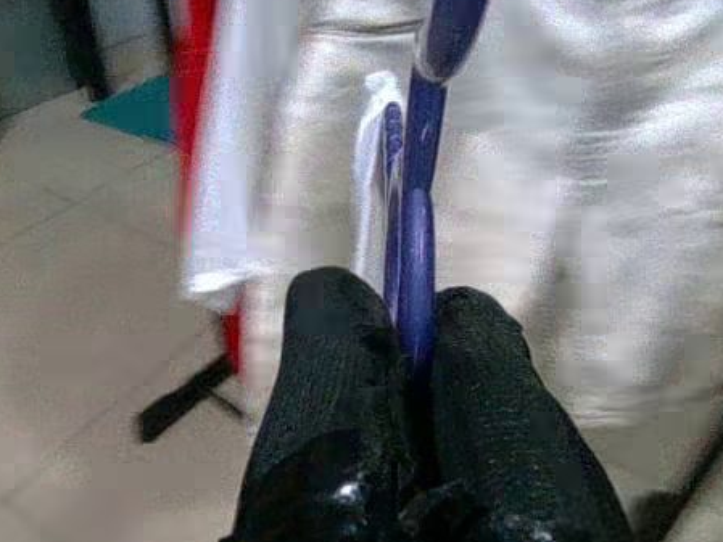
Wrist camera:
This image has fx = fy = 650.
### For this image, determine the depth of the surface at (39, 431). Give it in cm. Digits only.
92.8

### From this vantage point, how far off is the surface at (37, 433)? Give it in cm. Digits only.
92.8

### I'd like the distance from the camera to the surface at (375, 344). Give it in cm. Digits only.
7.4

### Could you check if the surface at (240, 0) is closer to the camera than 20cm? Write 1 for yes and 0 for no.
0

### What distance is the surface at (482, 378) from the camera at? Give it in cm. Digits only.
7.1

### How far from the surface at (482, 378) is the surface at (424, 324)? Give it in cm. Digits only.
1.2

